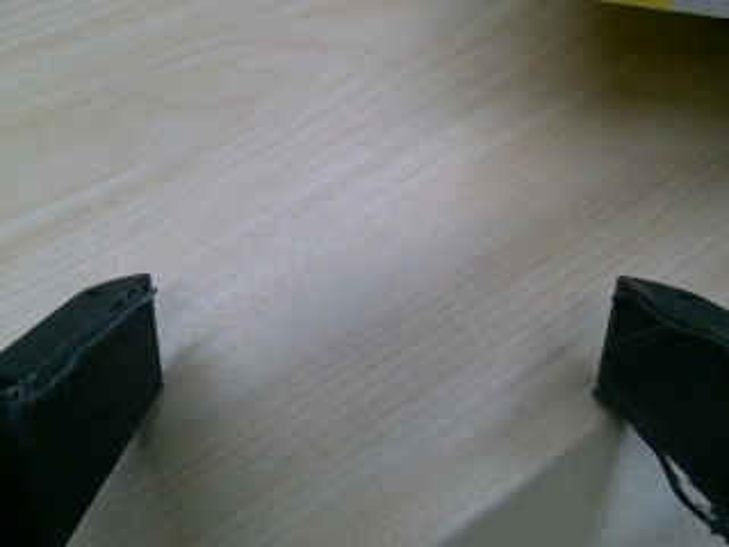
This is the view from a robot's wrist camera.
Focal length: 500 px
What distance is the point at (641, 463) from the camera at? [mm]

Around 96 millimeters

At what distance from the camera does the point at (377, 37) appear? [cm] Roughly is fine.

Around 14 centimeters

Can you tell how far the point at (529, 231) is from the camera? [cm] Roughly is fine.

Around 12 centimeters

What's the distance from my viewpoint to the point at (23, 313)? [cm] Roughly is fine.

Around 10 centimeters

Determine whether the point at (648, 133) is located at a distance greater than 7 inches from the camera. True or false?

False

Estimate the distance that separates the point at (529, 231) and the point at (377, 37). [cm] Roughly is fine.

Around 7 centimeters

